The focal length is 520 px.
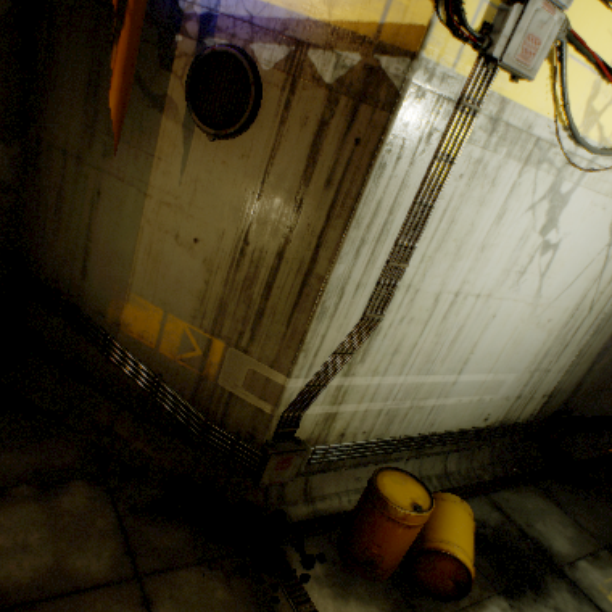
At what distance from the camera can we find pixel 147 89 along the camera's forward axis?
18.3 ft

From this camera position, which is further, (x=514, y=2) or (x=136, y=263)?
(x=136, y=263)

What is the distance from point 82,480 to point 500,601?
18.3ft

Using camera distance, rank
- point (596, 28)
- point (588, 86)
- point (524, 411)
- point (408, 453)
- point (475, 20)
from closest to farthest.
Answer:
point (475, 20)
point (596, 28)
point (588, 86)
point (408, 453)
point (524, 411)

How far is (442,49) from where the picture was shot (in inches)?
184

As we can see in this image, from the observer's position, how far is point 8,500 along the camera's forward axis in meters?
5.35

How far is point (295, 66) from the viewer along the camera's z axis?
16.3ft

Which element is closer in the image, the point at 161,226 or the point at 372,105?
the point at 372,105

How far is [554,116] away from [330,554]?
5586mm

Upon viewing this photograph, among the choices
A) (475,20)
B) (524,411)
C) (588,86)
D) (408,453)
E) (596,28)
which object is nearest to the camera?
(475,20)

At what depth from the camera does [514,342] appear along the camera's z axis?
7.88 meters

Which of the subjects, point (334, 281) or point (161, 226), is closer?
point (334, 281)

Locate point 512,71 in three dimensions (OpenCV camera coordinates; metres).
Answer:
(1.85, -2.08, 4.97)

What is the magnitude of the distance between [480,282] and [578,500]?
5695 millimetres

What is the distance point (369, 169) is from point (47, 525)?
495cm

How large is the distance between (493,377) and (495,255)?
243 centimetres

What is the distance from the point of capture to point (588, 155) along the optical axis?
6470 mm

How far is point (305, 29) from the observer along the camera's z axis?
15.9ft

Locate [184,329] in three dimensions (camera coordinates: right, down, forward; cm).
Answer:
(-147, 30, 611)

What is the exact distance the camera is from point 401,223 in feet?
17.8

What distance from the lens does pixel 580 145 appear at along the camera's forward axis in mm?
6301

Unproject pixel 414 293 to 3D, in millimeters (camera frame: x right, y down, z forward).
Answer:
(1252, -115, 6109)

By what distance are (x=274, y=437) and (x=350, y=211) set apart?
2784 mm
